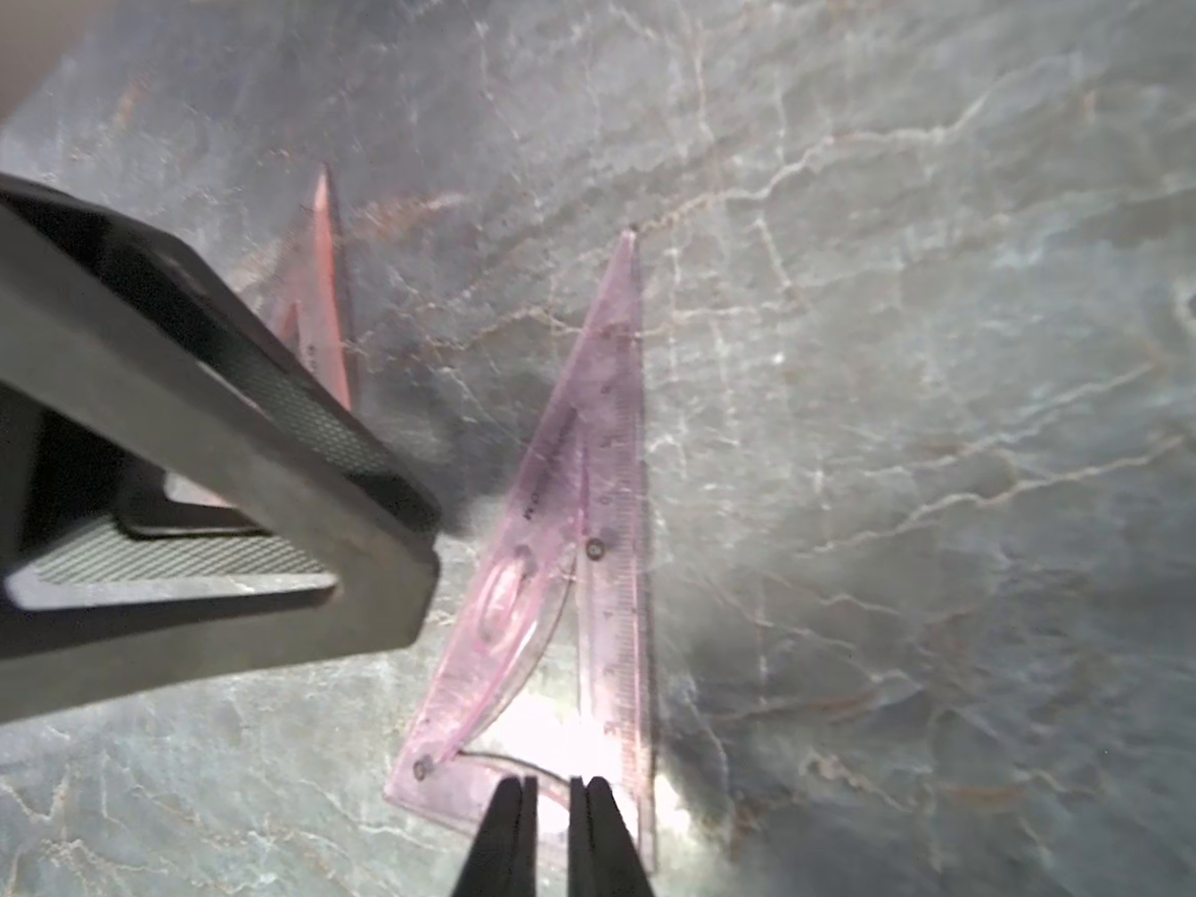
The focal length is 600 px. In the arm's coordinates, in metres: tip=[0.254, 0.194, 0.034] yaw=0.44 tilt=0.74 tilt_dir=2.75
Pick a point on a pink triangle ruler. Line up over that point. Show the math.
Pink triangle ruler: at (573, 528)
Where the gripper would land: (612, 766)
Gap right in the picture ≈ -0.009 m
Gap up in the picture ≈ 0.043 m
Picture right, in the arm's axes = (cos(yaw), sin(yaw)) = (cos(0.44), sin(0.44)) = (0.905, 0.426)
Picture up, in the arm's axes = (-sin(yaw), cos(yaw)) = (-0.426, 0.905)
Move = gap right * picture right + gap up * picture up = -0.009 * (0.905, 0.426) + 0.043 * (-0.426, 0.905) = (-0.026, 0.035) m
New position = tip + move = (0.254, 0.194) + (-0.026, 0.035) = (0.228, 0.229) m
Length of the move = sqrt((-0.026)^2 + 0.035^2) = 0.044 m
Lined up already (within 0.02 m)? 0.044 >= 0.02, so no
